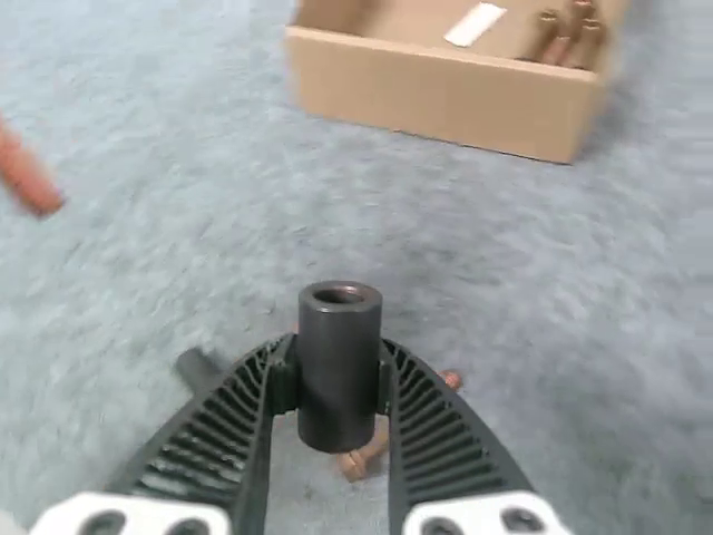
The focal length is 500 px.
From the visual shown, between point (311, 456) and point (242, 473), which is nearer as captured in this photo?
point (242, 473)

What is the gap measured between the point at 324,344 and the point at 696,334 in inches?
8.73

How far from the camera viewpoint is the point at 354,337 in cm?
11.8

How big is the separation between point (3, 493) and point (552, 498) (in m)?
0.28

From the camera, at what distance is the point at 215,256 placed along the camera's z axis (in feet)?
1.04

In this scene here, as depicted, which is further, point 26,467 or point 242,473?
point 26,467

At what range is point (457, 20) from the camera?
0.39 m

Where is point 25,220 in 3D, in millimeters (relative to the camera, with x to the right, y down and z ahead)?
(-242, -34, 356)

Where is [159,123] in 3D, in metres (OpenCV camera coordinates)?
(-0.158, -0.110, 0.384)

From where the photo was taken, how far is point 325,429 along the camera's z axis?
4.91 inches

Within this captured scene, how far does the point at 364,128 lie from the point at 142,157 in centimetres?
16.5

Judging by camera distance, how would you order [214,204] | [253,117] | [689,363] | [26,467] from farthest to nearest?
[253,117]
[214,204]
[26,467]
[689,363]

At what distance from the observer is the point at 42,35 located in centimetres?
47.0

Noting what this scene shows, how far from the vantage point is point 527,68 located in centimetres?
26.3

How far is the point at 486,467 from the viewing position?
88 mm

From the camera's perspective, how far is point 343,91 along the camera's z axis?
1.088ft

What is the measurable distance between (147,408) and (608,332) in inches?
9.78

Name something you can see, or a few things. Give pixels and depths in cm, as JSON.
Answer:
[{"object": "black sleeve", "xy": [340, 336], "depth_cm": 11.8}]
